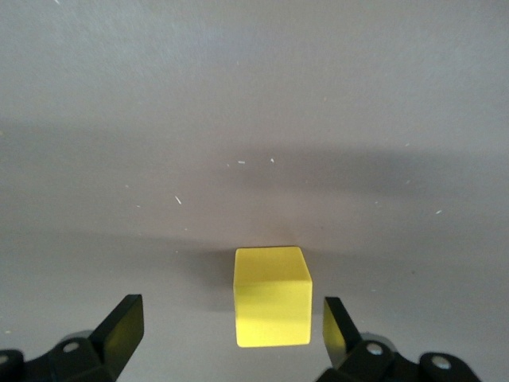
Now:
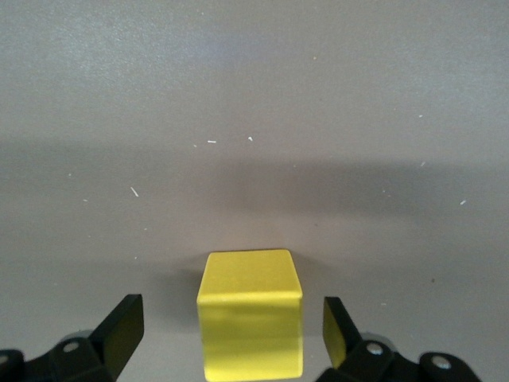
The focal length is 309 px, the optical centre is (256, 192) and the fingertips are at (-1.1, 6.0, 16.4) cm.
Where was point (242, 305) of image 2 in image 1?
[265, 292]
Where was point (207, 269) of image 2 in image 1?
[237, 261]
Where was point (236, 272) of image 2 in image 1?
[260, 265]
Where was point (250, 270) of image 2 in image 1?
[271, 264]
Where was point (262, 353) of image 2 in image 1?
[280, 326]
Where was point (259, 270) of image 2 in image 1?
[277, 263]
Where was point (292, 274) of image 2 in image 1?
[303, 267]
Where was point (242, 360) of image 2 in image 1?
[266, 331]
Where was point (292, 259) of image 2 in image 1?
[302, 254]
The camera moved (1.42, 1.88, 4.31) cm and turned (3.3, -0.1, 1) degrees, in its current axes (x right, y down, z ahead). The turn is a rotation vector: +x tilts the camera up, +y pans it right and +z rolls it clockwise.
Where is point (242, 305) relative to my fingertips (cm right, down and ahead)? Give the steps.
In image 1: (265, 292)
Lens distortion: small
With the camera's turn undone = (265, 292) rotated by (-3.3, 0.1, -1) degrees = (268, 312)
Disparity in x = 268 - 242 = 26 px
Pixels from centre = 268 - 256 = 12 px
Depth = (focal length * move right - pixels from centre * move ahead) / disparity = (309 * 1.42 - 12 * 4.31) / 26 = (438.78 - 51.72) / 26 = 387.06 / 26 = 14.9 cm
Right of the camera = (x - centre x) * depth / focal length = (242 - 256) * 14.9 / 309 = -0.7 cm
Down from the camera = (y - centre y) * depth / focal length = (305 - 192) * 14.9 / 309 = 5.4 cm
Offset = (right, down, depth) - fingertips = (-0.7, 5.4, 14.9) - (-1.1, 6.0, 16.4) = (0.4, -0.6, -1.5) cm
Between the fingers? yes
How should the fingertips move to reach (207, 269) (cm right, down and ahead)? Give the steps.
In image 1: (237, 261)
Lens distortion: small
With the camera's turn undone = (237, 261) rotated by (-3.3, 0.1, -1) degrees = (239, 280)
Disparity in x = 239 - 207 = 32 px
Pixels from centre = 239 - 256 = -17 px
Depth = (focal length * move right - pixels from centre * move ahead) / disparity = (309 * 1.42 - (-17) * 4.31) / 32 = (438.78 - (-73.27)) / 32 = 512.05 / 32 = 16.0 cm
Right of the camera = (x - centre x) * depth / focal length = (207 - 256) * 16.0 / 309 = -2.5 cm
Down from the camera = (y - centre y) * depth / focal length = (269 - 192) * 16.0 / 309 = 4.0 cm
Offset = (right, down, depth) - fingertips = (-2.5, 4.0, 16.0) - (-1.1, 6.0, 16.4) = (-1.4, -2.0, -0.4) cm
Between the fingers? no
